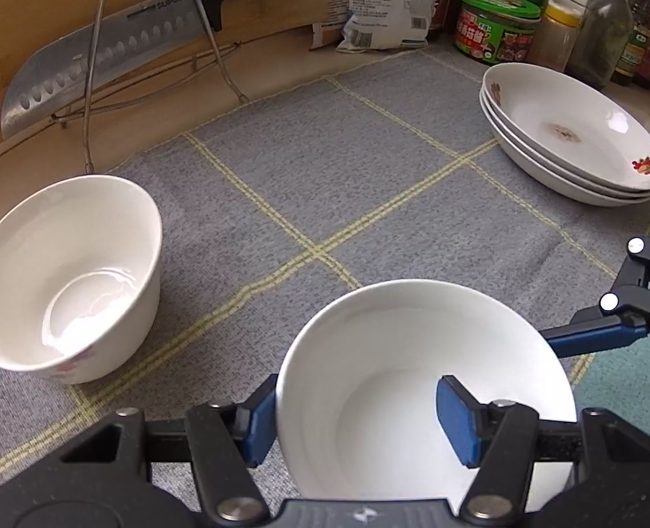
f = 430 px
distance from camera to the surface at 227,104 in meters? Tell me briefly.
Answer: The surface at 227,104 appears at a camera distance of 0.341 meters.
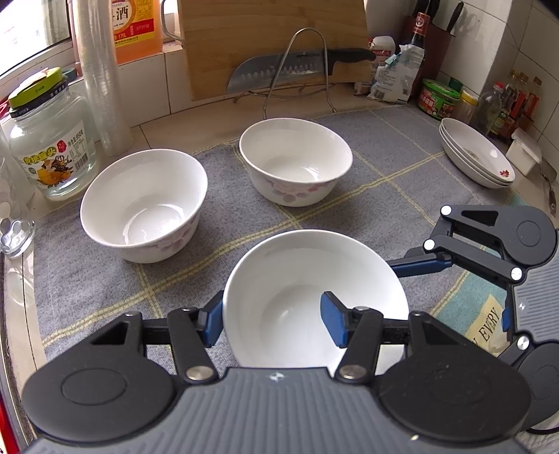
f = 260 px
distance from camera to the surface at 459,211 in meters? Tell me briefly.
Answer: The surface at 459,211 appears at a camera distance of 0.138 meters.
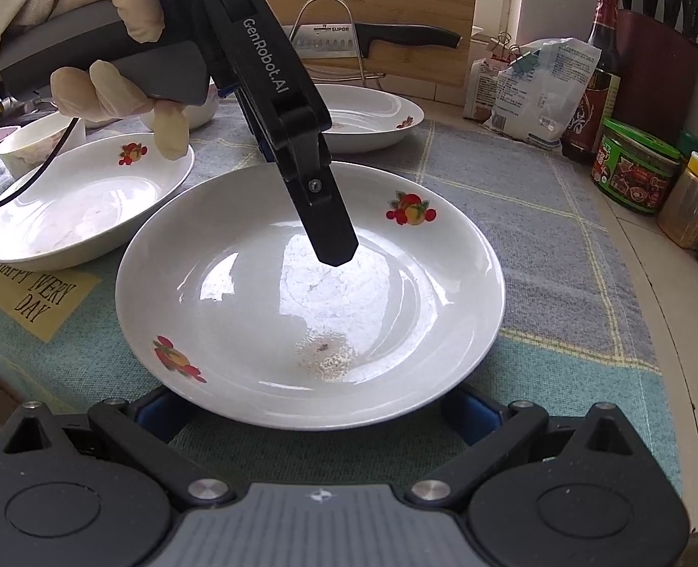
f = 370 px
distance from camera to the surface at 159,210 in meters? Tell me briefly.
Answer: The surface at 159,210 appears at a camera distance of 0.184 meters.
